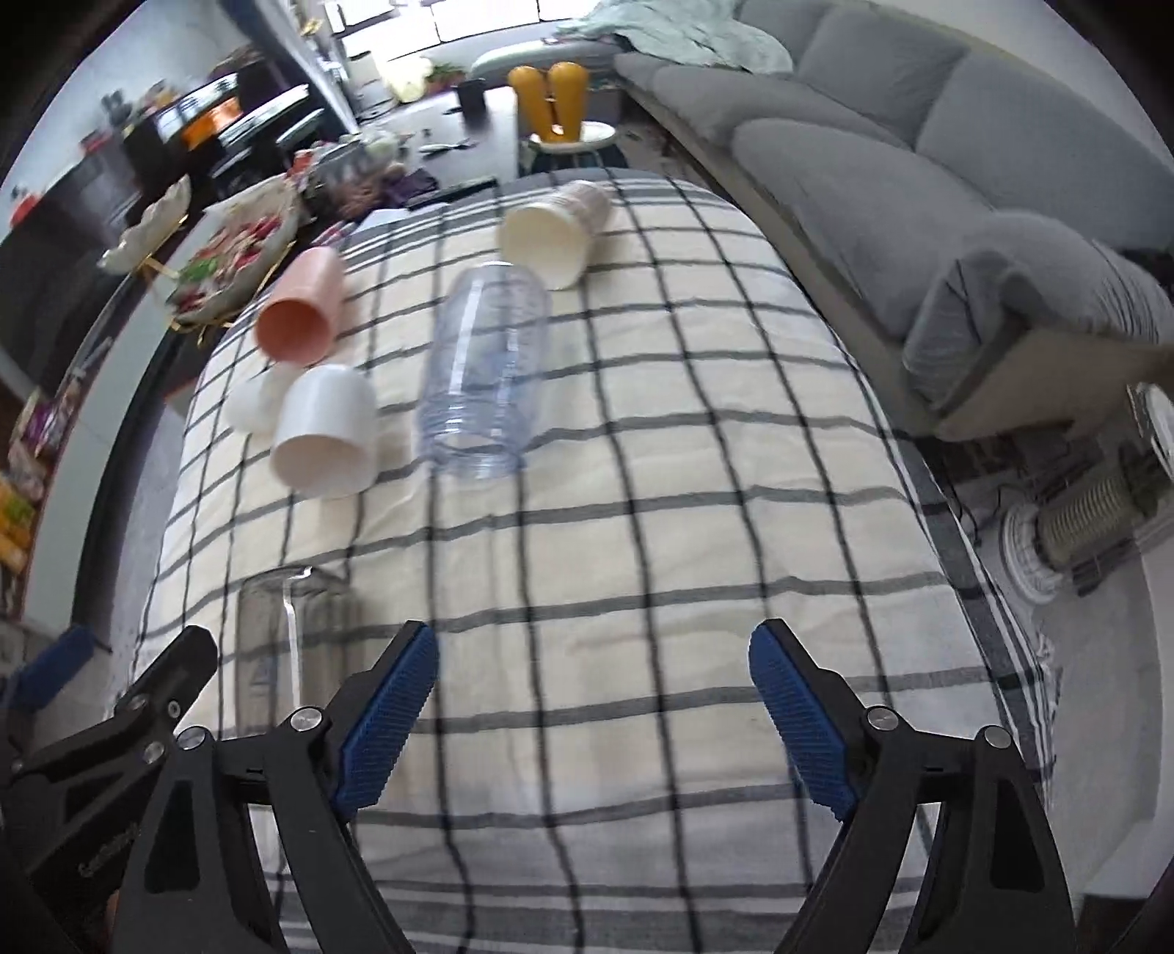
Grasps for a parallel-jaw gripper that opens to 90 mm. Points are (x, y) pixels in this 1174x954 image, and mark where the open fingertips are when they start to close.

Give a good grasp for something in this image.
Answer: [[420, 375], [564, 360]]

